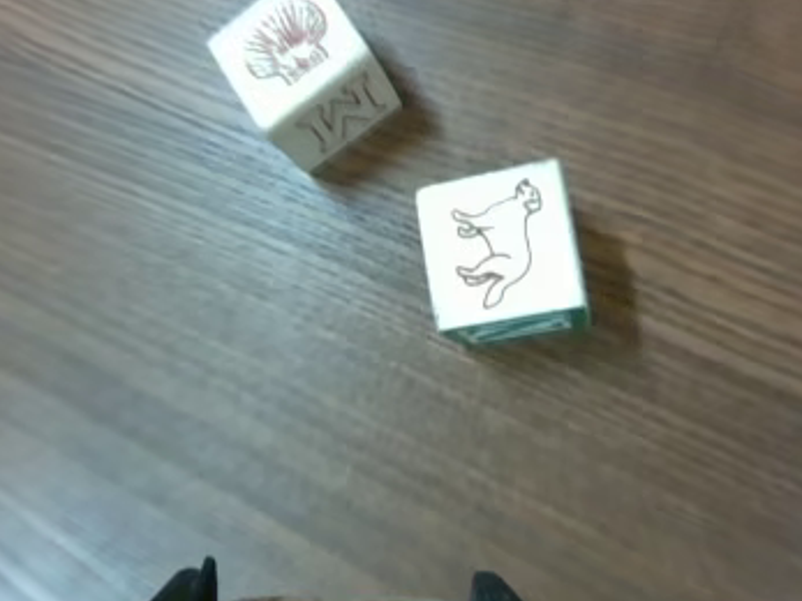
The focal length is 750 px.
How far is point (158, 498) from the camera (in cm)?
20.0
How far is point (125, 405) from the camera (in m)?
0.207
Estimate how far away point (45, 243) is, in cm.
22.2
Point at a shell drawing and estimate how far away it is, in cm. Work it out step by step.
Location: (283, 49)
Endpoints: (252, 75), (323, 15)
Apparent size = √((323 - 252)² + (75 - 15)²) = 93 px
Actual size ≈ 2.1 cm
Depth = focal length × actual size / apparent size = 750 × 2.1 / 93 = 16.9 cm
